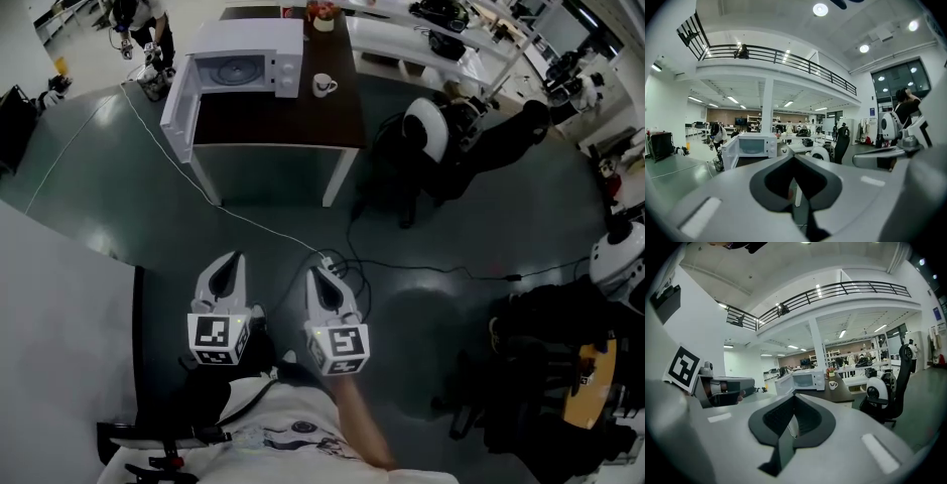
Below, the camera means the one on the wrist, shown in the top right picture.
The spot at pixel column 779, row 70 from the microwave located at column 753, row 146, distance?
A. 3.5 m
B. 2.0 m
B
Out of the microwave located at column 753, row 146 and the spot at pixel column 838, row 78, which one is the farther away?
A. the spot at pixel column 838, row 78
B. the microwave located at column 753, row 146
A
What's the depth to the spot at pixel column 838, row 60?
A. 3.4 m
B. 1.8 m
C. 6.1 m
A
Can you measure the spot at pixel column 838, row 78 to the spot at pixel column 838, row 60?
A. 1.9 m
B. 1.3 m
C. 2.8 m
B
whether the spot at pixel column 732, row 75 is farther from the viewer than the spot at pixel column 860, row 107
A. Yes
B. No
B
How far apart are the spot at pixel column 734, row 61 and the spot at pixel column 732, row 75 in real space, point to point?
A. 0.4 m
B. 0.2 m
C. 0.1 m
A
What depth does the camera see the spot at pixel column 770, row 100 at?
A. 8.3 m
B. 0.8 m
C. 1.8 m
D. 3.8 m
C
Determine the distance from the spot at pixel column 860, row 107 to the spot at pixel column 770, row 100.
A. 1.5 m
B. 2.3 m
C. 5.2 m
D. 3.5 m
C
